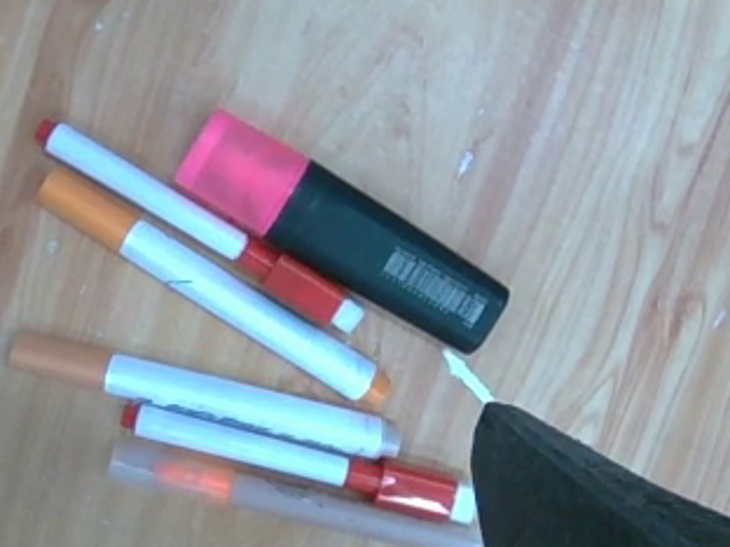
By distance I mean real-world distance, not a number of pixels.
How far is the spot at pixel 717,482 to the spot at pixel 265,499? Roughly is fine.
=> That's roughly 14 cm.
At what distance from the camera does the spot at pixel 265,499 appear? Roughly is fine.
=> Looks like 31 cm.
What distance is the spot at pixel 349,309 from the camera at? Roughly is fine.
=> Roughly 31 cm from the viewpoint.
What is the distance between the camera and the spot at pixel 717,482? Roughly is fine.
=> Somewhere near 34 cm.
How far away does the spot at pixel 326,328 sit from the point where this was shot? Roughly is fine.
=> The camera is 32 cm from the spot at pixel 326,328.
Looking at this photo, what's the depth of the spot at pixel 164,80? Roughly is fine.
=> About 31 cm from the camera.
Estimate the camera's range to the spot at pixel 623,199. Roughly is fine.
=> It's 33 cm away.
